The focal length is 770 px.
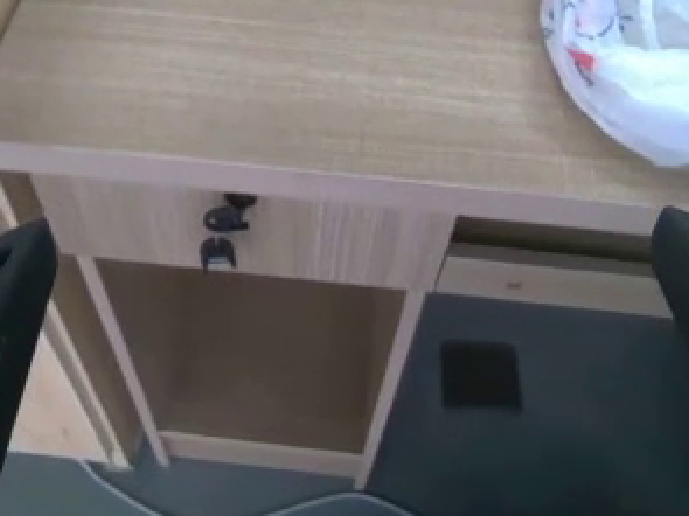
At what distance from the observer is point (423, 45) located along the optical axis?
534 millimetres

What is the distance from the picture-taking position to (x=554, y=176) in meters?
0.478

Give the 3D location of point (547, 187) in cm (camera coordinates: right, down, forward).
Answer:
(12.0, -4.1, 47.2)

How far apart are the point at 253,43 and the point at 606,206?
25.0 centimetres

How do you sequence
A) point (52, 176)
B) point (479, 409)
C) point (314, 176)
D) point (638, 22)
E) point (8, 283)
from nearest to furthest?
1. point (8, 283)
2. point (314, 176)
3. point (52, 176)
4. point (638, 22)
5. point (479, 409)

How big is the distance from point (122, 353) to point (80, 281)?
8.9 cm

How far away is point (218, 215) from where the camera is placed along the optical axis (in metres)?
0.495

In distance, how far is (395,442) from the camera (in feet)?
3.683

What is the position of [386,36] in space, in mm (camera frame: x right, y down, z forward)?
(28, -151, 536)

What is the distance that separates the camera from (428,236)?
53.4 centimetres

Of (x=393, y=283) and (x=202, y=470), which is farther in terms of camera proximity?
(x=202, y=470)

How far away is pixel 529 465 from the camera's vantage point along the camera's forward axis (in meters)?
1.122

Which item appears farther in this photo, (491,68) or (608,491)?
(608,491)

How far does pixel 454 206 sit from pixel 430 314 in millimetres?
782

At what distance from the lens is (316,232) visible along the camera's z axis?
536 mm

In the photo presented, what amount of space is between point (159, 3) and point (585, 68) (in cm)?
28.7

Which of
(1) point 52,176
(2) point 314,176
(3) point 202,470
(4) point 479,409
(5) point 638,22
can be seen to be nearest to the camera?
(2) point 314,176

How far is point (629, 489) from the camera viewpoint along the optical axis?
3.656ft

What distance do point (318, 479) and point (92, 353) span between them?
0.421 metres

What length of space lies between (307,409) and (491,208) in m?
0.587

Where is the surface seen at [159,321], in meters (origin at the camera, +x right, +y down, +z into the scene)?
(-0.213, 0.074, 0.876)

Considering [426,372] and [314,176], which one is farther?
[426,372]

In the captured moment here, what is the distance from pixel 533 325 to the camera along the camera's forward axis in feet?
4.114
